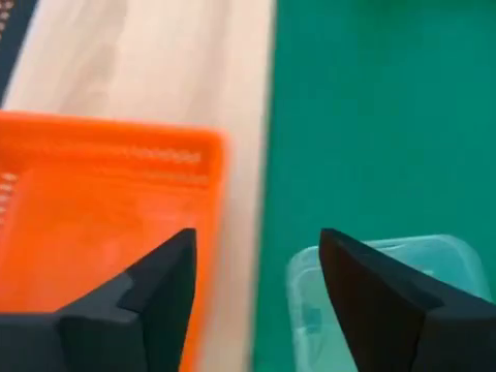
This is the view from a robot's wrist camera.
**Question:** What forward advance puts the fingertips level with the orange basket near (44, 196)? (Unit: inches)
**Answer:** 4

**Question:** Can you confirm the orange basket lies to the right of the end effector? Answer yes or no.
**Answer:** no

